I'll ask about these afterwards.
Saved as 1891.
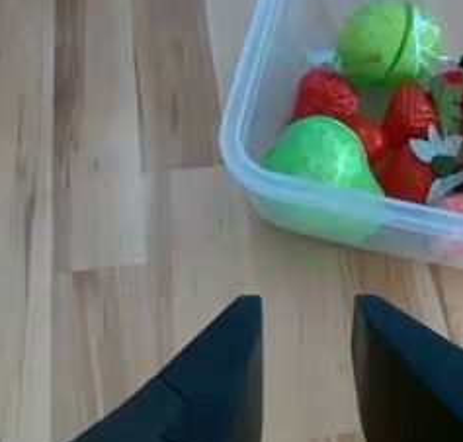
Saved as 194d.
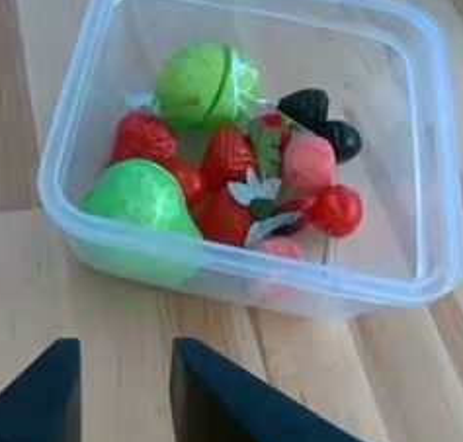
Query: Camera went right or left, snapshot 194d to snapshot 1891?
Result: left
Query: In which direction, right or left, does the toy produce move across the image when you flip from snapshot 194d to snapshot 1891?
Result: right
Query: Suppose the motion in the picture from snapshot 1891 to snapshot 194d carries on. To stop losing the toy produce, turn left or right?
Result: left
